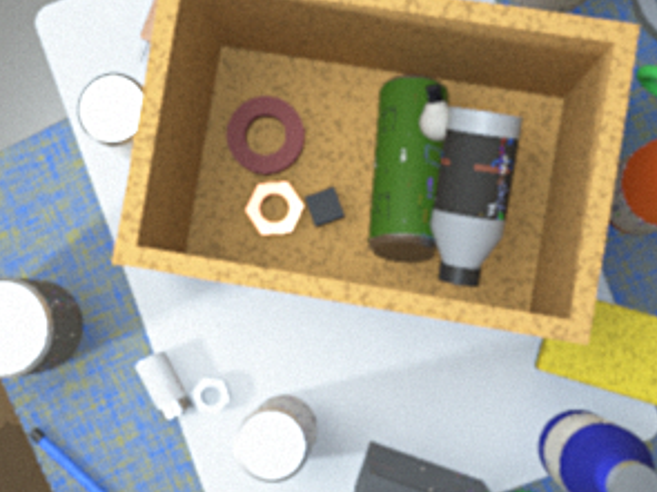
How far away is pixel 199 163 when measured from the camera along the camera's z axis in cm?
103.4

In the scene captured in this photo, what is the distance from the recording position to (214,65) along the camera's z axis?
40.53 inches

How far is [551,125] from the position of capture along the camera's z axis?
1.036m

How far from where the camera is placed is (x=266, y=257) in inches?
40.91

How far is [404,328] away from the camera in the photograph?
3.398 ft

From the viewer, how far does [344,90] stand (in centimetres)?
104.3

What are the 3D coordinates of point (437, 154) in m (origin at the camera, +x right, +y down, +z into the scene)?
(0.079, -0.067, 0.964)

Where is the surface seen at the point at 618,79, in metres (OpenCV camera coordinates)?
(0.178, -0.103, 0.819)

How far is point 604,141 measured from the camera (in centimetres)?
81.8

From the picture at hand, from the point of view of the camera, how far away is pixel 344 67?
104.4 cm

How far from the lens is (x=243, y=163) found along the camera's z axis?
3.360 ft
